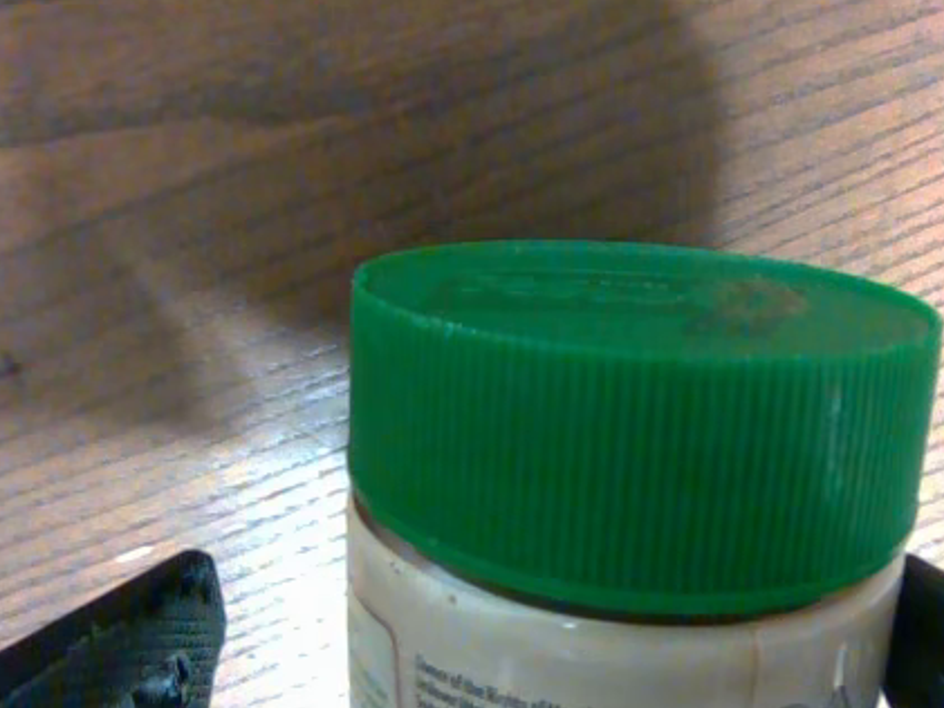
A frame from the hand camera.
Query: In this wrist-cam shot, should you move up or down to point straight at the jar near (644, 426)?
Result: up
Query: How big is the sideways gap from the hand to the jar near (644, 426), and which way?
Result: right 9 mm
